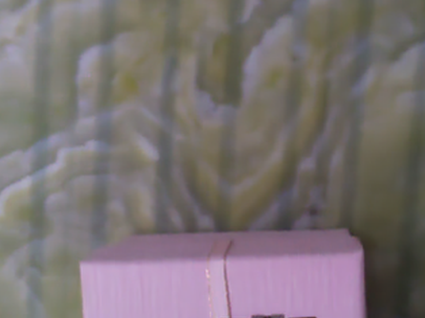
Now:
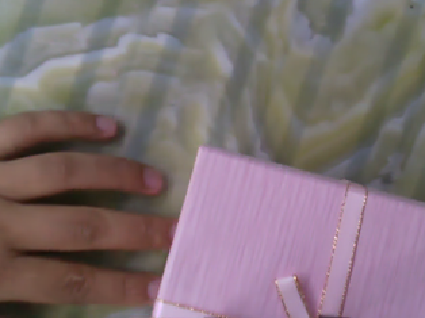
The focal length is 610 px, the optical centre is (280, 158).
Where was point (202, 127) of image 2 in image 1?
[146, 209]
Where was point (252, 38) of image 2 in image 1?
[166, 123]
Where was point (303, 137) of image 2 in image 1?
[234, 194]
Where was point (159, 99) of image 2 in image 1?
[104, 195]
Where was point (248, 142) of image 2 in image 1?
[188, 211]
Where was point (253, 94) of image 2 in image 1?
[181, 170]
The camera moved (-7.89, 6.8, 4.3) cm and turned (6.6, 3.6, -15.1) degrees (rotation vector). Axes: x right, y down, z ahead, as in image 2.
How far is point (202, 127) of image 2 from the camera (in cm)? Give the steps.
Same point in image 1: (146, 209)
Lens distortion: small
Corrected for the turn = (146, 209) rotated by (-6.6, -3.6, 15.1) degrees = (85, 238)
Parallax in x = 85 − 202 = -117 px
Pixels from centre = 85 − 280 = -195 px
Depth = (focal length × move right − pixels from centre × move ahead) / parallax = (610 × (-7.89) − (-195) × 4.3) / (-117) = (-4812.9 − (-838.5)) / (-117) = -3974.4 / (-117) = 34.0 cm
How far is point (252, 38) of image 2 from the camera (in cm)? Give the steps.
Same point in image 1: (166, 123)
Lens distortion: small
Corrected for the turn = (166, 123) rotated by (-6.6, -3.6, 15.1) degrees = (131, 159)
Parallax in x = 131 − 252 = -121 px
Pixels from centre = 131 − 280 = -149 px
Depth = (focal length × move right − pixels from centre × move ahead) / parallax = (610 × (-7.89) − (-149) × 4.3) / (-121) = (-4812.9 − (-640.7)) / (-121) = -4172.2 / (-121) = 34.5 cm
